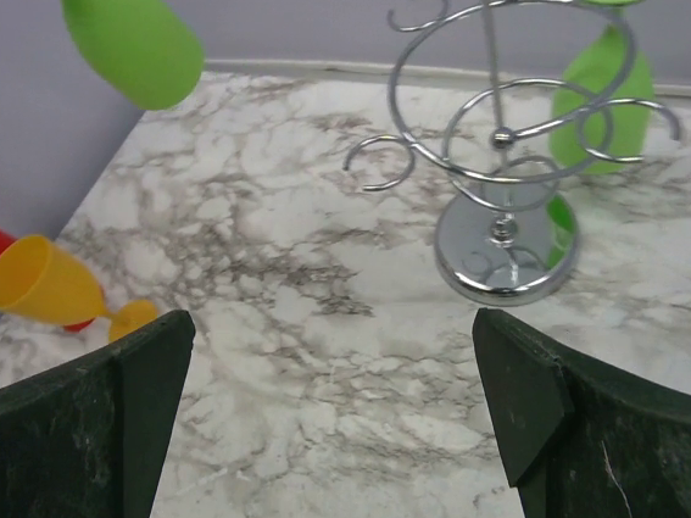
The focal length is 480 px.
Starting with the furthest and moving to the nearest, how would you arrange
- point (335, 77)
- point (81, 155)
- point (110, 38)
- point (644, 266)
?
point (81, 155) → point (335, 77) → point (644, 266) → point (110, 38)

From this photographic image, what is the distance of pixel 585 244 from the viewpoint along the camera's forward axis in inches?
18.65

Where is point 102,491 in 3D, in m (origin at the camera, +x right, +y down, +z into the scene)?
(-0.048, 0.046, 0.095)

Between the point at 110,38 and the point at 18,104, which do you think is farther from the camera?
the point at 18,104

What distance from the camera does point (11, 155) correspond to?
0.707m

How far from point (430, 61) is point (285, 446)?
525mm

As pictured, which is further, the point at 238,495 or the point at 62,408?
the point at 238,495

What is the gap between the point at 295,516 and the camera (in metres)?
0.446

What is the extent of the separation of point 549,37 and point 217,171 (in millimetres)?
470

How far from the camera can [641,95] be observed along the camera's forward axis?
0.366m

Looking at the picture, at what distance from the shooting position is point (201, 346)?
56.8 cm

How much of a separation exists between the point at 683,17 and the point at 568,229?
0.806 ft

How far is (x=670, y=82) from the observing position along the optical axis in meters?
0.529

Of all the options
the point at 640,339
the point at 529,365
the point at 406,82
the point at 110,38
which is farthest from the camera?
the point at 406,82

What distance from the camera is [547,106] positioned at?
0.566 meters

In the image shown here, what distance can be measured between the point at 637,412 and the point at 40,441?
9.0cm

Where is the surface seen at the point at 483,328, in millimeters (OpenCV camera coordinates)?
(40, 20, 139)

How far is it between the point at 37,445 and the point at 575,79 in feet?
1.355

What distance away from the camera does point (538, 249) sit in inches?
18.43

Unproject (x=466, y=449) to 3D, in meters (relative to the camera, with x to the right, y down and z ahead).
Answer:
(0.108, 0.169, 0.424)

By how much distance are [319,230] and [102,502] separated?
50.4cm

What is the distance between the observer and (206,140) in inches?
29.33

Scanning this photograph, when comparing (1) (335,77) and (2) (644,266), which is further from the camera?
(1) (335,77)
